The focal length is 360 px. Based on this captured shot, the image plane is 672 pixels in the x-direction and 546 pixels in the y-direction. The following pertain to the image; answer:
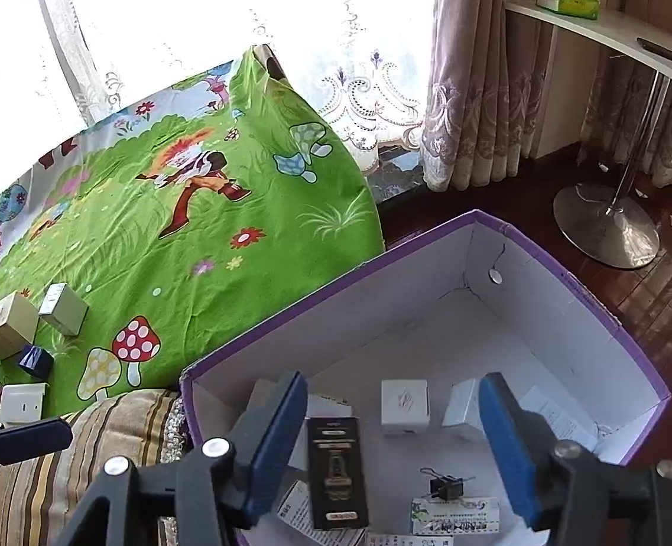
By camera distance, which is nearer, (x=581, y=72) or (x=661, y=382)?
(x=661, y=382)

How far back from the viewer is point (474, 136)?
0.944m

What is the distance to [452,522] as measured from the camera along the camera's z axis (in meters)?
0.230

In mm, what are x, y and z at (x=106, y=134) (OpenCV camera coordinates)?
(-485, -281, 603)

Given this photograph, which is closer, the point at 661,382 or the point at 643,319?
the point at 661,382

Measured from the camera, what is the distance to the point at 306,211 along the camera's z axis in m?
0.352

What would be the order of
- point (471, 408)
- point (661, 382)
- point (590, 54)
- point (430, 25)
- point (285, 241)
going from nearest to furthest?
1. point (661, 382)
2. point (471, 408)
3. point (285, 241)
4. point (430, 25)
5. point (590, 54)

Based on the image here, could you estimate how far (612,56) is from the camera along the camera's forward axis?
878mm

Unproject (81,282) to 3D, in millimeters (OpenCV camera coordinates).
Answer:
(-321, 10, 373)

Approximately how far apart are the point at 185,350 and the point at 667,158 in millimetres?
1571

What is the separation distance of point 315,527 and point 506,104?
1.057 meters

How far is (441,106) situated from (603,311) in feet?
2.748

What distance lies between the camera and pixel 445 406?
317 millimetres

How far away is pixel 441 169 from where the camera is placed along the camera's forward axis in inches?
41.14

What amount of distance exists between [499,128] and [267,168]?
2.741 ft

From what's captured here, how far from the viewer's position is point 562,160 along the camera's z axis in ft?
4.025

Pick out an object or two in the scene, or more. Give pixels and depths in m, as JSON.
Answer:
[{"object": "black carton", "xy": [337, 473], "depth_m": 0.204}, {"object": "purple-rimmed white box", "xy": [566, 275], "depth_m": 0.254}, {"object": "black binder clip", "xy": [445, 486], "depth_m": 0.250}]

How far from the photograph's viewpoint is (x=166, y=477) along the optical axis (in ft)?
0.221
